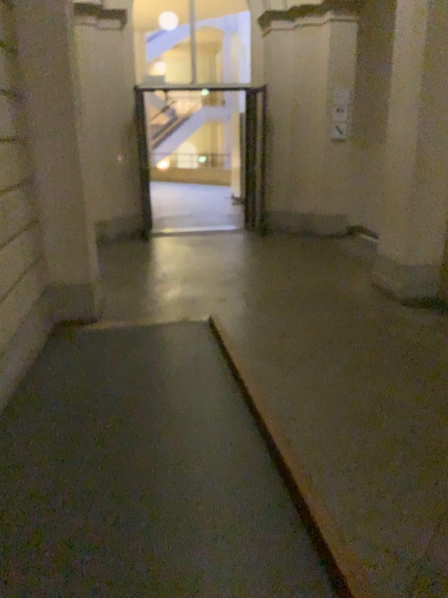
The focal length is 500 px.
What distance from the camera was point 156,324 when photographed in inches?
156

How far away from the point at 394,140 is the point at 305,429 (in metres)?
2.83

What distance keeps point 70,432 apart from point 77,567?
88 cm

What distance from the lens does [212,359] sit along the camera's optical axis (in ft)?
10.3

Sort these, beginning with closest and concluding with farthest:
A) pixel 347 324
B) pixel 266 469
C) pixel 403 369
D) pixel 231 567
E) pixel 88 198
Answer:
pixel 231 567 → pixel 266 469 → pixel 403 369 → pixel 347 324 → pixel 88 198

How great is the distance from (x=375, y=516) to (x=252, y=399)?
0.73m

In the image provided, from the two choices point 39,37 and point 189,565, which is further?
point 39,37

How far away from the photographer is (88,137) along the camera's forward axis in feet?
14.9

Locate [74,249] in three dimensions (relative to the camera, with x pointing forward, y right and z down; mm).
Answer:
(4004, -1185, -339)

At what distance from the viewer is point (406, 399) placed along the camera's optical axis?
287cm

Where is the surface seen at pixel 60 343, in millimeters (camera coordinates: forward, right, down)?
(3541, -1147, 360)

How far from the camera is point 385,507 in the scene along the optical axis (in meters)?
2.05

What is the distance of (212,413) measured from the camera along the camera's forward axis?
7.97 feet

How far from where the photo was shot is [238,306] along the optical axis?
444 centimetres

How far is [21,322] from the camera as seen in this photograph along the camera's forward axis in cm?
299

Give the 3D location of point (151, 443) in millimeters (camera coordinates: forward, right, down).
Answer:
(2154, -307, 650)

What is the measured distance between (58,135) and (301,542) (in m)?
3.27

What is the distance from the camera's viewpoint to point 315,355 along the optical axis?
347cm

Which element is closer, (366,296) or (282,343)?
(282,343)

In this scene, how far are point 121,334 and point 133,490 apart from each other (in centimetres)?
199

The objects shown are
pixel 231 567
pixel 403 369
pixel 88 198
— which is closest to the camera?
pixel 231 567

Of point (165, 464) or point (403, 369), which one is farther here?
point (403, 369)

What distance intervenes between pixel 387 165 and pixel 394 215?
0.44 m
